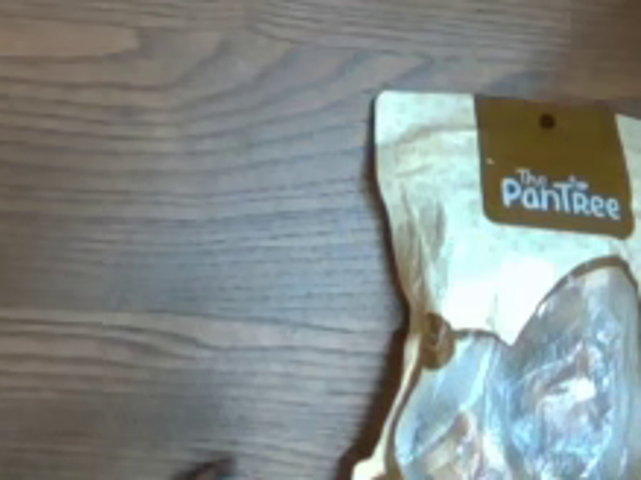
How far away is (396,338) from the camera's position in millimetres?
420

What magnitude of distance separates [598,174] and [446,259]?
0.08 metres

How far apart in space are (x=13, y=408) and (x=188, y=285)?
0.09 m

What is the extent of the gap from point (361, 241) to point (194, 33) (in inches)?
4.60

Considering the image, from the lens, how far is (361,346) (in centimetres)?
41.7

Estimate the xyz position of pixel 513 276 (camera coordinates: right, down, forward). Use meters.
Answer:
(0.079, 0.015, 0.392)

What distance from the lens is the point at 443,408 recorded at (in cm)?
38.9

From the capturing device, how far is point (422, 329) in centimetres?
39.9

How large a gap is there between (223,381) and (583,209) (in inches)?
6.64

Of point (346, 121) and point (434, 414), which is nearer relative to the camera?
point (434, 414)

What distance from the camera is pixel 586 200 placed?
15.99 inches

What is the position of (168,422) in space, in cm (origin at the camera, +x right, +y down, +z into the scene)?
(-6.4, 7.7, 40.0)

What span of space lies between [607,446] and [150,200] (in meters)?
0.22

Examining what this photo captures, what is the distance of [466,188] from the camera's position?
0.40 m

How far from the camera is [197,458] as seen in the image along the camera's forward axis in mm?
402

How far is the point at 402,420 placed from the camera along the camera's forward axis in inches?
15.55

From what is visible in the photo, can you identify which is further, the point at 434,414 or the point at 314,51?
the point at 314,51

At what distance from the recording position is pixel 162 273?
404 mm

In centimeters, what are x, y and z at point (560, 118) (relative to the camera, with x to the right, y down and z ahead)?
(10.7, -5.4, 42.7)

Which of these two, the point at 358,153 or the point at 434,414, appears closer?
the point at 434,414

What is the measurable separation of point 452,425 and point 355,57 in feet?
0.54
